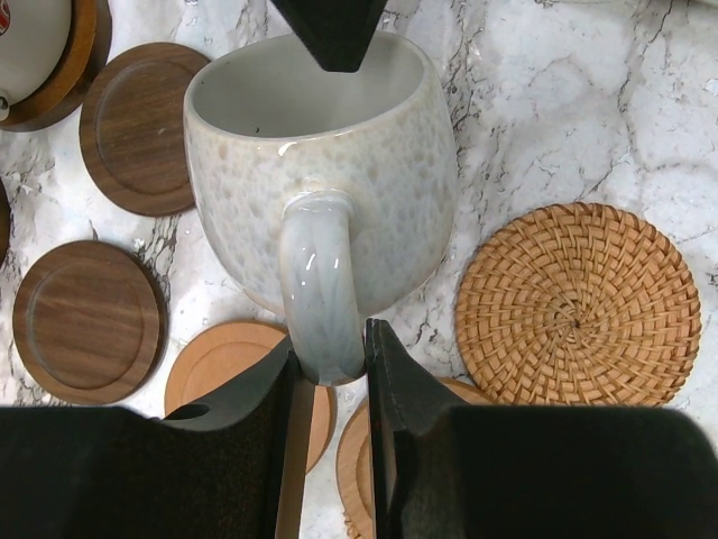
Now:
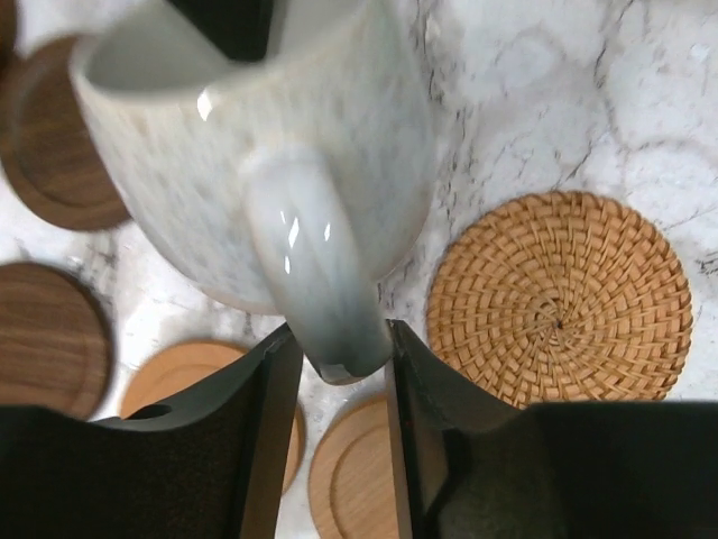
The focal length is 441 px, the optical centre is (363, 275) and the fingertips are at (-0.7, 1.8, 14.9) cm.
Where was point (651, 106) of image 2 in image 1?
[669, 131]
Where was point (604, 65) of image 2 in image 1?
[627, 93]
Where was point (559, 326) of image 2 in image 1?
[576, 325]
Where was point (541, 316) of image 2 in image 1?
[560, 315]
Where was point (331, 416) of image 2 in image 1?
[361, 396]
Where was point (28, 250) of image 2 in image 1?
[97, 231]
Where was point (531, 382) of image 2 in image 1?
[548, 376]
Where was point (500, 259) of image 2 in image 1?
[525, 261]
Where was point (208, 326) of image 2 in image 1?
[254, 308]
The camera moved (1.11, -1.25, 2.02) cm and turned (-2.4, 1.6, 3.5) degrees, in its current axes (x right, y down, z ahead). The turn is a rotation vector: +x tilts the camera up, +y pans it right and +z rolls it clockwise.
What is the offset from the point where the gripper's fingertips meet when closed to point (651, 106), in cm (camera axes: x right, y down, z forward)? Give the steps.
Same point in image 1: (669, 131)
Lens distortion: small
Corrected for the turn = (669, 131) rotated by (2.4, -1.6, -3.5) degrees = (646, 95)
Shift in y = 95 - 106 = -11 px
Pixels from centre = 95 - 275 = -180 px
Depth = (focal length * move down - pixels from centre * move ahead) / shift = (441 * (-1.25) - (-180) * 2.02) / (-11) = (-551.25 - (-363.6)) / (-11) = -187.65 / (-11) = 17.1 cm
Right of the camera: about 11.4 cm
Down from the camera: about -6.6 cm
Offset = (right, down, depth) - fingertips = (11.4, -6.6, 17.1) - (-0.7, 1.8, 14.9) = (12.1, -8.4, 2.2) cm
Between the fingers? no
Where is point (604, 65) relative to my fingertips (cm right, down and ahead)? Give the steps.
Same point in image 1: (627, 93)
Lens distortion: small
Corrected for the turn = (627, 93) rotated by (2.4, -1.6, -3.5) degrees = (603, 59)
Shift in y = 59 - 65 = -6 px, too small to triangulate
Estimated depth: about 18.0 cm
Right of the camera: about 10.0 cm
Down from the camera: about -8.7 cm
Offset = (right, down, depth) - fingertips = (10.0, -8.7, 18.0) - (-0.7, 1.8, 14.9) = (10.7, -10.5, 3.1) cm
Between the fingers? no
